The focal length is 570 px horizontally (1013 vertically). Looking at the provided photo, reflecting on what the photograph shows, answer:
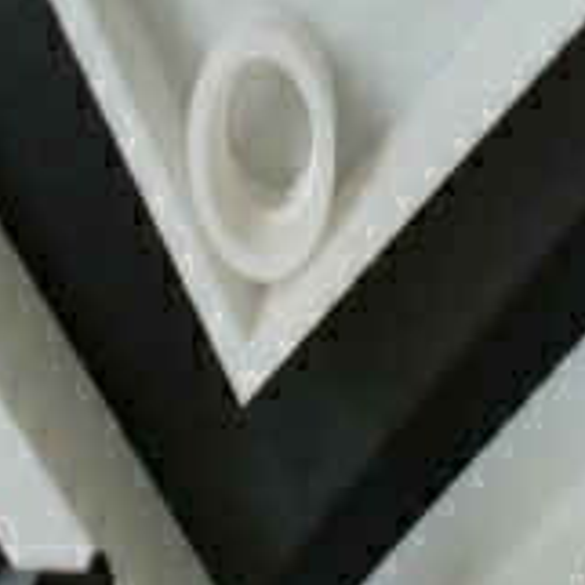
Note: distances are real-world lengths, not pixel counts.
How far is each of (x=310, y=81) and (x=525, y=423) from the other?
0.083 meters

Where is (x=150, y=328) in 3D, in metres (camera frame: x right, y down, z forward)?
(-0.041, 0.006, 0.170)

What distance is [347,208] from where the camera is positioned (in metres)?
0.147

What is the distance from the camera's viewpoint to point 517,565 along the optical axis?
14.5 centimetres

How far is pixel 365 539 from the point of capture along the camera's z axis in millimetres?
179

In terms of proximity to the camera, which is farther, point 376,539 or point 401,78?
point 376,539

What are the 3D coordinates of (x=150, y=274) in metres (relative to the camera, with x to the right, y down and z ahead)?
(-0.040, -0.003, 0.166)

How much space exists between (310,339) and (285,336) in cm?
2.1

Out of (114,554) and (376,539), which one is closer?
(114,554)

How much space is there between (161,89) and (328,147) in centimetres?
4.5

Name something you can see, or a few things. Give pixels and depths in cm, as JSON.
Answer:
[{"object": "round socket", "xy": [267, 154], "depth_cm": 15.5}]

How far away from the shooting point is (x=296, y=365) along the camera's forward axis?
6.64 inches

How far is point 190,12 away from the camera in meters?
0.149

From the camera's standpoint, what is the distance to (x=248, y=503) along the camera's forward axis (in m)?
0.180

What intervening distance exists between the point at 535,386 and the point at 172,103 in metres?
0.111

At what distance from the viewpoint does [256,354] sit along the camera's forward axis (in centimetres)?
14.7

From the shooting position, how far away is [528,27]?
0.431ft
